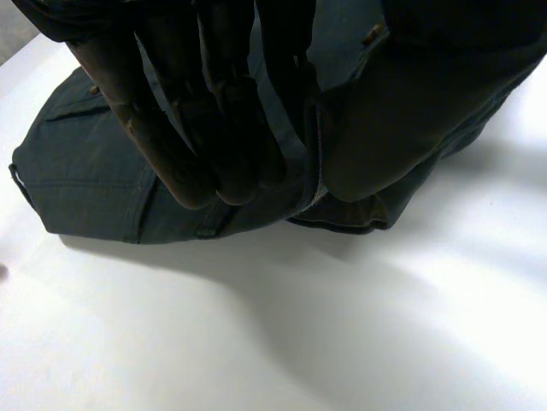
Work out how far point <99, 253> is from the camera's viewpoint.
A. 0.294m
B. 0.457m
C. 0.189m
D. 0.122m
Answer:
A
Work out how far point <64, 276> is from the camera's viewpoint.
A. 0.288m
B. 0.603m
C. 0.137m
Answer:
A
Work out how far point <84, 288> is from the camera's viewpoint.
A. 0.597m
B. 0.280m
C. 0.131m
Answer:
B
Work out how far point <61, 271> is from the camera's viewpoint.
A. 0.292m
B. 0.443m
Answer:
A
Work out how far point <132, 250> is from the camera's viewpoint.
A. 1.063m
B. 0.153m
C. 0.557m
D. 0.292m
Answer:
D
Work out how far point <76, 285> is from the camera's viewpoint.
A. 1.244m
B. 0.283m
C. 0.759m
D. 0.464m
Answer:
B
